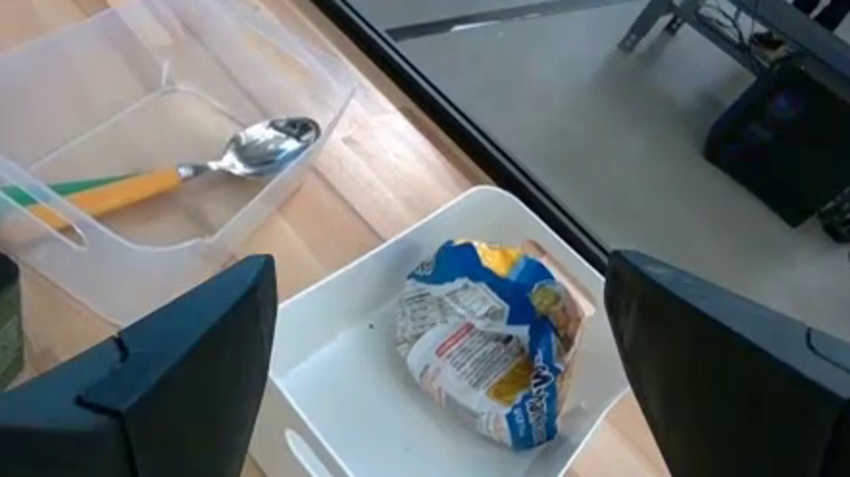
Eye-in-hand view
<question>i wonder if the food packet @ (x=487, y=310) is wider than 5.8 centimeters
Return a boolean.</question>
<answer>True</answer>
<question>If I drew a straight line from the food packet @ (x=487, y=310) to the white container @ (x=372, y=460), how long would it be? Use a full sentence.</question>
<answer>The direct distance between the food packet @ (x=487, y=310) and the white container @ (x=372, y=460) works out to 10.0 centimeters.</answer>
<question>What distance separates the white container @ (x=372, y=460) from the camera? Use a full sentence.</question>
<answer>The estimated depth of the white container @ (x=372, y=460) from the camera is 32.2 centimeters.</answer>
